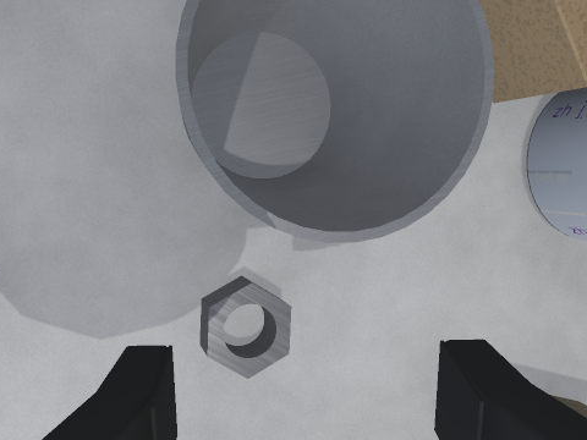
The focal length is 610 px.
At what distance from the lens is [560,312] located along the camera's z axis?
294mm

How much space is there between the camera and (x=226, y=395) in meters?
0.245

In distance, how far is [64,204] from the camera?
0.220 m

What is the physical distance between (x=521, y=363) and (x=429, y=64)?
0.538 feet

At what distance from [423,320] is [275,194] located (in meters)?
0.105

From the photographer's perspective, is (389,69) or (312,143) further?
(312,143)

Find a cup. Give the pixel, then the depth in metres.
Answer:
(335,106), 0.242 metres

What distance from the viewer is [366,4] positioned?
0.198m

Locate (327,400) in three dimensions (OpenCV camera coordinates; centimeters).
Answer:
(1.4, 7.7, 25.9)

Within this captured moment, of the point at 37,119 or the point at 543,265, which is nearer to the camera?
the point at 37,119

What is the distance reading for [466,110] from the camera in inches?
7.02

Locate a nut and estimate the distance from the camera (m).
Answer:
(259, 347), 0.237 m

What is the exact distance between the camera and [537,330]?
29.1 centimetres

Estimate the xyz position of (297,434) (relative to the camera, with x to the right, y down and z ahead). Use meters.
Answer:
(0.002, 0.091, 0.256)

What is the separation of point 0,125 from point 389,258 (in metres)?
0.163

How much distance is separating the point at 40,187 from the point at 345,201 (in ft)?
0.365

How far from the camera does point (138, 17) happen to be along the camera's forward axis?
22.3 cm

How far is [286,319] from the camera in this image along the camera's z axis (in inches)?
9.16

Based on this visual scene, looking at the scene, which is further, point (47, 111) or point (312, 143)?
point (312, 143)
